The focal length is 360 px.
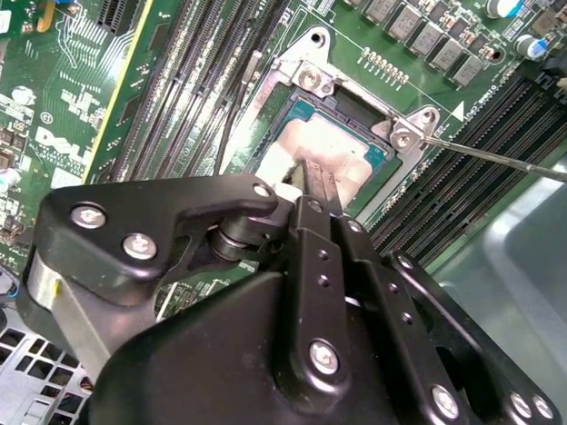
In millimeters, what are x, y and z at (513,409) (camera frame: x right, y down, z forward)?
(50, 43, 78)

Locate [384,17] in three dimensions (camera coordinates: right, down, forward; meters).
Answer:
(0.037, -0.071, 0.129)

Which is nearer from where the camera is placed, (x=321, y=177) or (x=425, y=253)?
(x=321, y=177)

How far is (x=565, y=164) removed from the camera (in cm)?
15.9

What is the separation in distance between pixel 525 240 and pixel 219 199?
0.142 metres

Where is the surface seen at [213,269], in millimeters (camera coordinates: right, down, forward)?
(-21, 17, 109)

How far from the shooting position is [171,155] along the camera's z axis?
0.161 metres

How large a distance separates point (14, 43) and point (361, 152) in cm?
14.6

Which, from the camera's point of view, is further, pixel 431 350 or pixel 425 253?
pixel 425 253

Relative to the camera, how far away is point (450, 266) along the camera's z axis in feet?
0.621

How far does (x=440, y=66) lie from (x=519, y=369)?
105 mm

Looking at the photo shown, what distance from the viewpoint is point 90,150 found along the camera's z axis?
0.164m

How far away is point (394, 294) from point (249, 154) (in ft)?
0.308

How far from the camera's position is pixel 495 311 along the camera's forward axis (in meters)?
0.156

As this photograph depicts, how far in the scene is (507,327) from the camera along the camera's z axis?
0.486 ft

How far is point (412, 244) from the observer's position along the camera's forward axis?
185 millimetres

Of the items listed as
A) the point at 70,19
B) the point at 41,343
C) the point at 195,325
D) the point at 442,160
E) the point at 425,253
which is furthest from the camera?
the point at 41,343

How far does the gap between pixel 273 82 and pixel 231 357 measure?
0.373 ft

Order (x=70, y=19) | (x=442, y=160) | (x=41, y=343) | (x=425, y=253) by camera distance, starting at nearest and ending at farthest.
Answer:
(x=70, y=19)
(x=442, y=160)
(x=425, y=253)
(x=41, y=343)

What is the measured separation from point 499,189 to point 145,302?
0.532 ft

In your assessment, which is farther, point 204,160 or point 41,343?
point 41,343

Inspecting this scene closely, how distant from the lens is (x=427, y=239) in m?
0.182

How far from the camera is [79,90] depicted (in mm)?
149
